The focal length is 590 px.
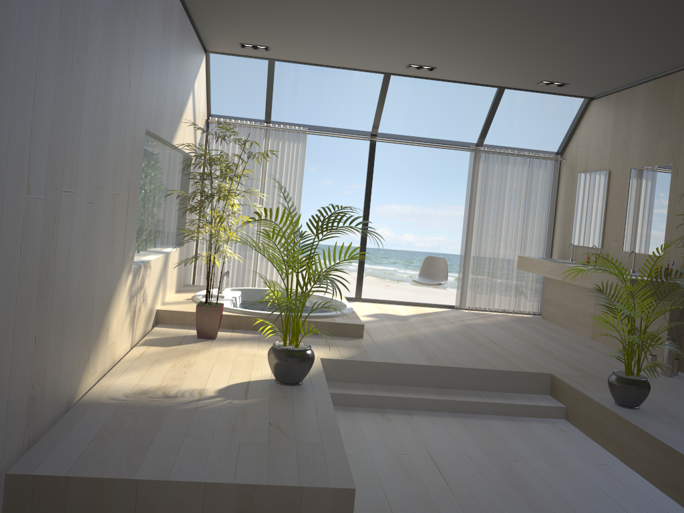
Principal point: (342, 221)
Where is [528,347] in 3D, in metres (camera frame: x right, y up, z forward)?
(1.77, -1.20, 5.62)

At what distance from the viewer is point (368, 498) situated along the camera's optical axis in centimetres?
287

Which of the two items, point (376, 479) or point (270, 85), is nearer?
point (376, 479)

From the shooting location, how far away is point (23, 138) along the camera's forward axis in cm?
219

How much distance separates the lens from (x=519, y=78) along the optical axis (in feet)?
21.3

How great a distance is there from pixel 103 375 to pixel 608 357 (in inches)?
171

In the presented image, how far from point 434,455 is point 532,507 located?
68 cm

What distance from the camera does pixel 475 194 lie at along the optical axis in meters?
7.51

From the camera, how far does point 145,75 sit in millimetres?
3941

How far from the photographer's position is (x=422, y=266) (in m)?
7.31

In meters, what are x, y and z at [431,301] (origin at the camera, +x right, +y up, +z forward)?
(2.70, -2.42, 17.76)

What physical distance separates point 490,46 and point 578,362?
293 centimetres

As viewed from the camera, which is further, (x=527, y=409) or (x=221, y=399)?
(x=527, y=409)

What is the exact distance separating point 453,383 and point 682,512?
1784 mm

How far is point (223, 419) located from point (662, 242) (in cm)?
449

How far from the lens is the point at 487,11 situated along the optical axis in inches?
179

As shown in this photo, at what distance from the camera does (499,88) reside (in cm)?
698

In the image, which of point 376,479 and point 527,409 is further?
point 527,409

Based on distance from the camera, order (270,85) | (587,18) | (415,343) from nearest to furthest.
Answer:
(587,18)
(415,343)
(270,85)

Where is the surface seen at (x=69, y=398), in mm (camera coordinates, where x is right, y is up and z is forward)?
(-1380, -897, 2991)

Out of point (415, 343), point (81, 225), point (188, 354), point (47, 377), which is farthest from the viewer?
point (415, 343)

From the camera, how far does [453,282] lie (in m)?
17.7

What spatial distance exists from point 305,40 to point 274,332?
3.27 metres
